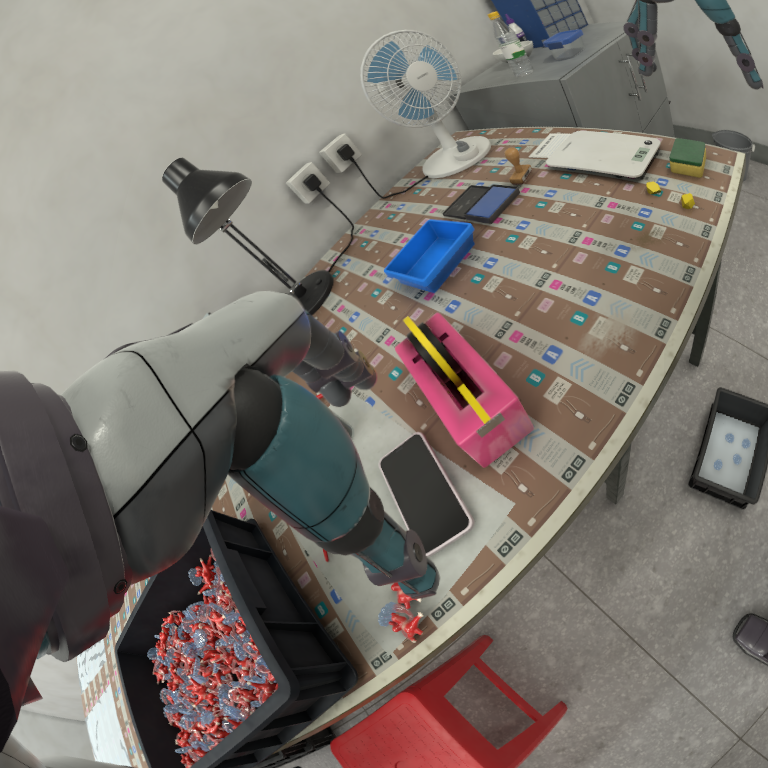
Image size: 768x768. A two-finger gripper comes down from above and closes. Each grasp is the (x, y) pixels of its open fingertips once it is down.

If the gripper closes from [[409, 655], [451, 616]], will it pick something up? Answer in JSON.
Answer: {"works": false, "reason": "slips"}

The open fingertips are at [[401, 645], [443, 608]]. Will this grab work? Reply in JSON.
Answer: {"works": true}

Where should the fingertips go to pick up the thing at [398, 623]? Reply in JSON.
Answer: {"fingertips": [[405, 603], [418, 645]]}

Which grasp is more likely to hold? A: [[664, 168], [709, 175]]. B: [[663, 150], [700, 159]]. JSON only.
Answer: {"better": "A", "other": "finger_hits_object"}

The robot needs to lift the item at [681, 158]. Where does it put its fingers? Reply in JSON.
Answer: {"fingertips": [[668, 162], [708, 168]]}

